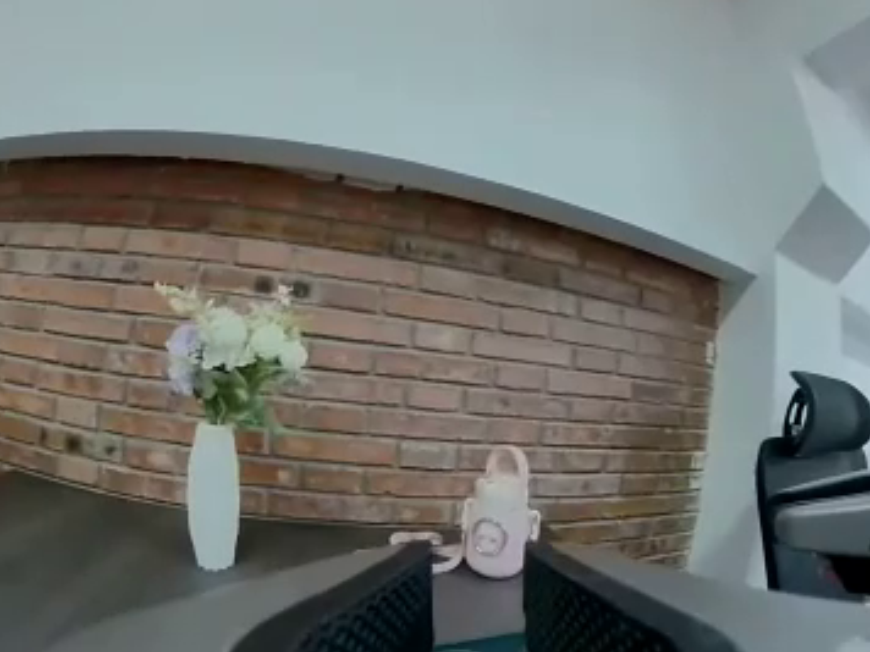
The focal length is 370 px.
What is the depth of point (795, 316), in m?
0.794
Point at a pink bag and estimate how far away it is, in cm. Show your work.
Location: (499, 518)
Edge pixels: (463, 511), (536, 511)
Apparent size = 536 - 463 = 73 px
Real size ~ 11.4 cm
Depth = focal length * real size / apparent size = 370 * 11.4 / 73 = 57.8 cm
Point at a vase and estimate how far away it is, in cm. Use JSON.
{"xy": [211, 472], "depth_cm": 42.5}
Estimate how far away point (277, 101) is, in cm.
49.7
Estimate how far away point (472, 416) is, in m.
0.743
